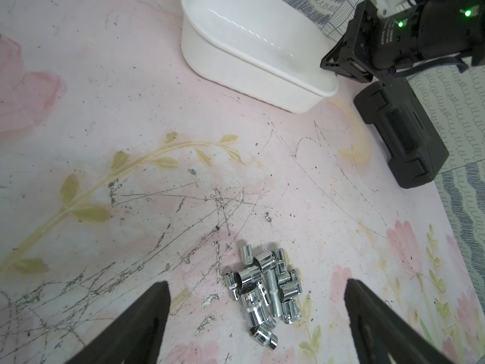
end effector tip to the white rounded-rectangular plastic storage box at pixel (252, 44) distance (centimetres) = 38
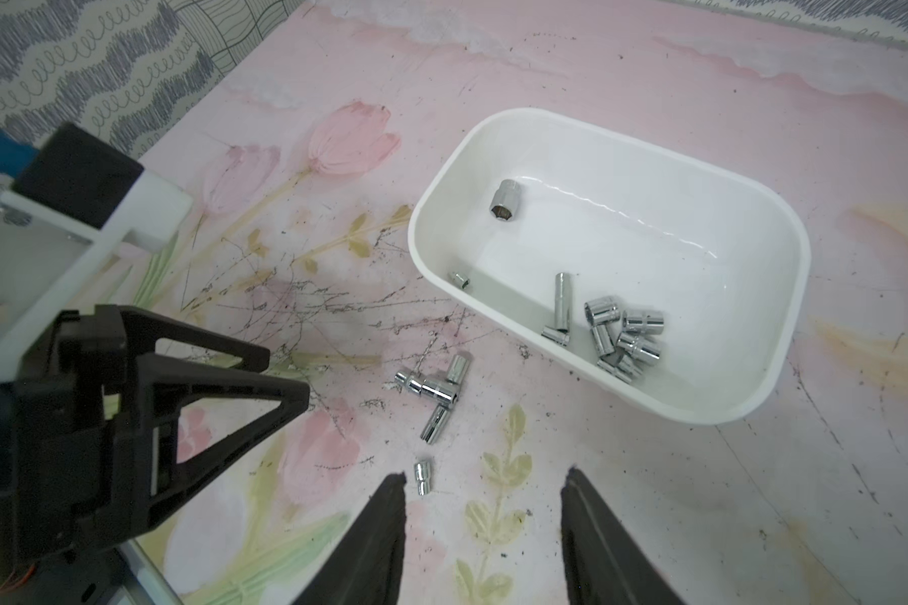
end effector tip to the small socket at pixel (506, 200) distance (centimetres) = 25
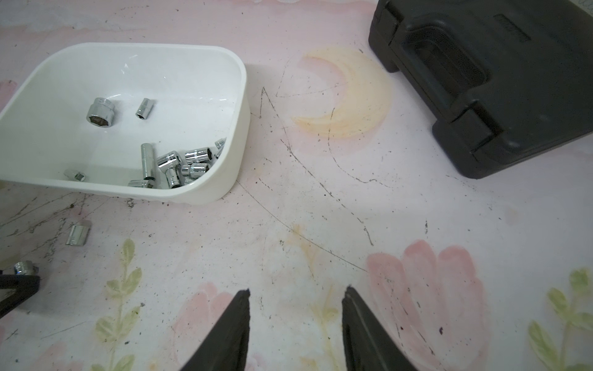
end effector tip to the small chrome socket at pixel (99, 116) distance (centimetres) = 33
